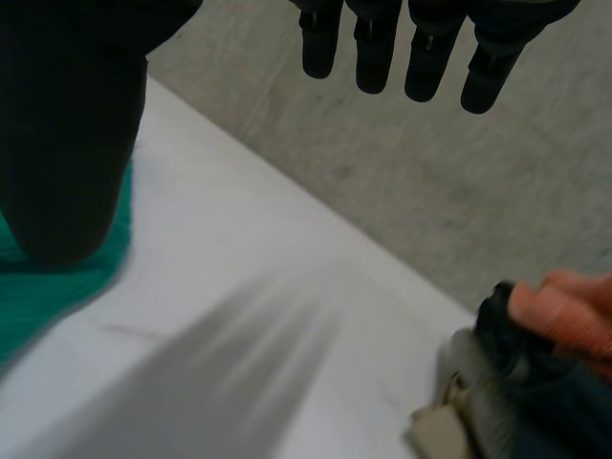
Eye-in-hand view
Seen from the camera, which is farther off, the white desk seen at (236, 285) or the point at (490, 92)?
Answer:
The white desk seen at (236, 285).
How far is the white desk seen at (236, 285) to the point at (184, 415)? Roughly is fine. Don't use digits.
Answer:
Fourteen centimetres.
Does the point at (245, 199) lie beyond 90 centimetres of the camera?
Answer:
No.
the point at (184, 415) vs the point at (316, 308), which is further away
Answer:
The point at (316, 308).
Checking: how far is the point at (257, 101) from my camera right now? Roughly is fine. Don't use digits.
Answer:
Seventy-one centimetres.
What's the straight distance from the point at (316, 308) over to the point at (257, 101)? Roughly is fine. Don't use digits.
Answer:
Forty-seven centimetres.
